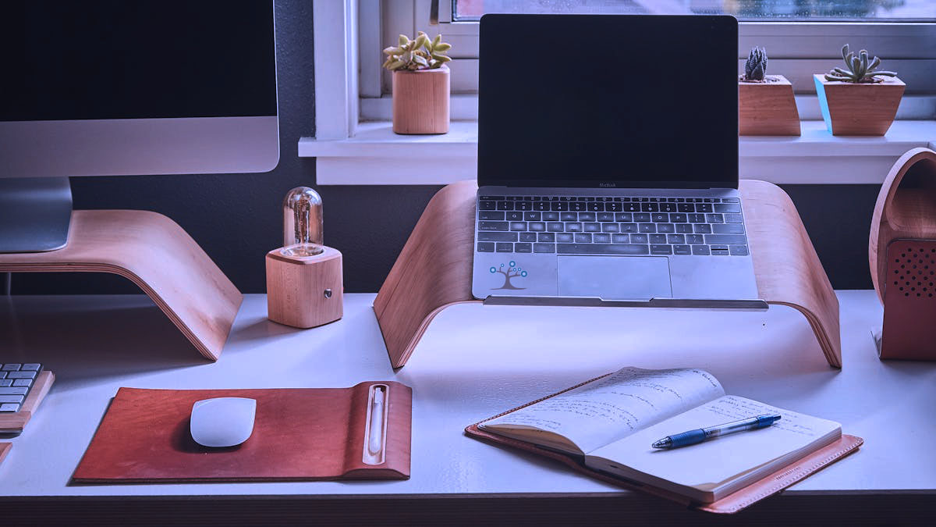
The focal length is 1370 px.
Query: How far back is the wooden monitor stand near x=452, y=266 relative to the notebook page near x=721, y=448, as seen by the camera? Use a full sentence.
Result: The wooden monitor stand near x=452, y=266 is more remote from the camera than the notebook page near x=721, y=448 by 0.21 metres.
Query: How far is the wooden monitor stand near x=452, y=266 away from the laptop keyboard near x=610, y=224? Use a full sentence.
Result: The 3D distance between the wooden monitor stand near x=452, y=266 and the laptop keyboard near x=610, y=224 comes to 0.17 metres.
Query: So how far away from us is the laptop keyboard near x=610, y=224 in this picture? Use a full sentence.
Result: The laptop keyboard near x=610, y=224 is at a depth of 1.39 metres.
